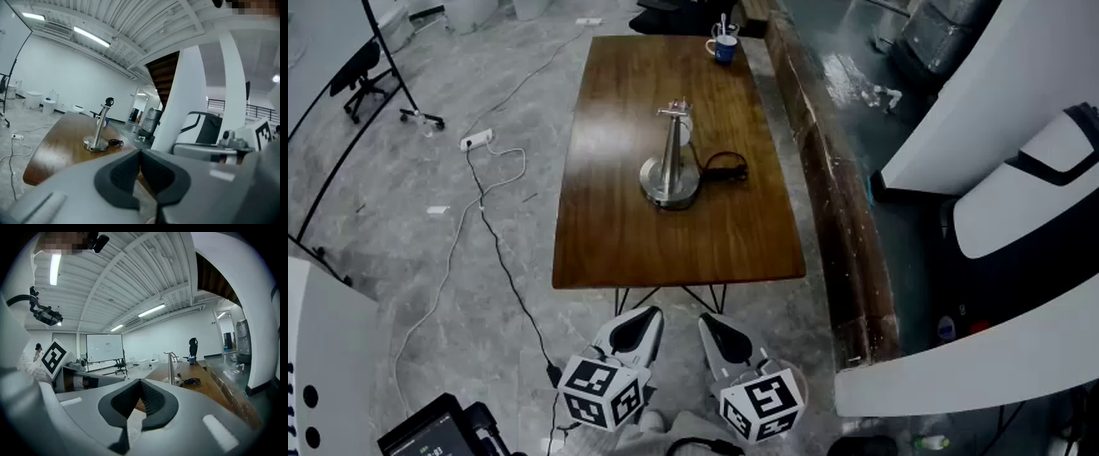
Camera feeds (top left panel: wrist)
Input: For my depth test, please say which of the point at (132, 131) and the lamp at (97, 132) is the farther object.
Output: point at (132, 131)
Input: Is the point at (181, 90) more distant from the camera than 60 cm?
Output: Yes.
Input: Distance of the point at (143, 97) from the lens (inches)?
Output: 169.7
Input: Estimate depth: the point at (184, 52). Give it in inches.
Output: 51.0
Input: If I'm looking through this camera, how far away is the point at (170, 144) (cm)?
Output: 142.4
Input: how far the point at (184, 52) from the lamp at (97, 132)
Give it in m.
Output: 2.009
